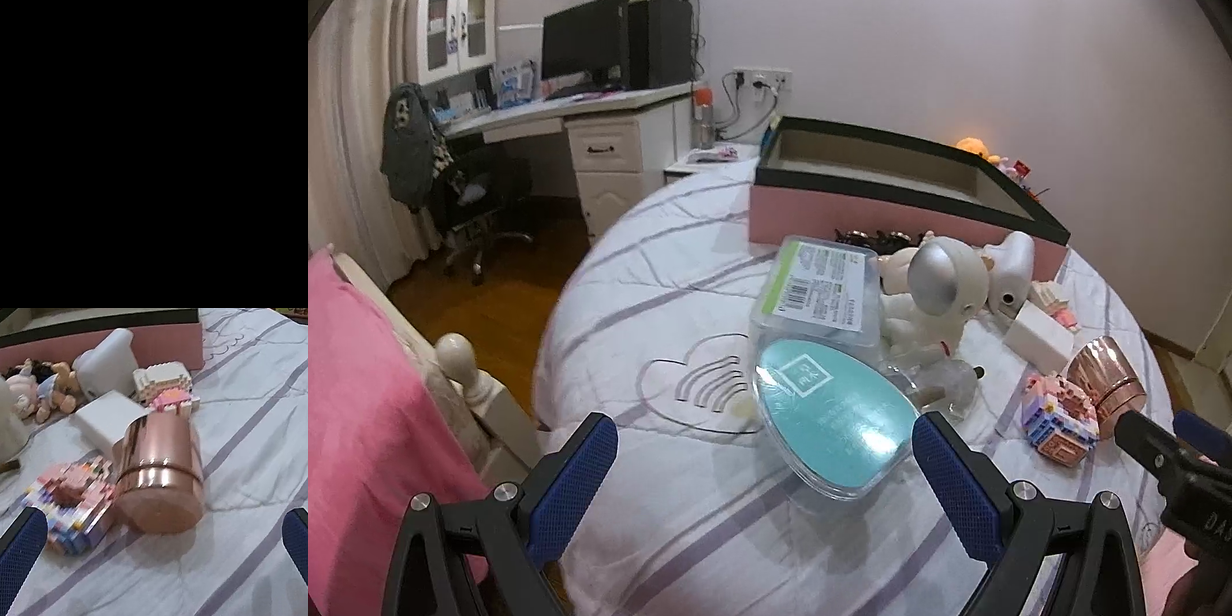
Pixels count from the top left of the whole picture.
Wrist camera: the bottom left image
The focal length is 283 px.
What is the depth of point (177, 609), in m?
0.112
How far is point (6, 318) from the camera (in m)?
0.358
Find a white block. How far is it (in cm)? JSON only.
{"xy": [109, 423], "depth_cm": 18.7}
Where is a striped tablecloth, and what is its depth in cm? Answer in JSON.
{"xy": [282, 437], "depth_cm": 18.4}
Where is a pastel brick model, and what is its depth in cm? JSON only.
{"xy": [77, 507], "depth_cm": 14.0}
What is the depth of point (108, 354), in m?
0.211
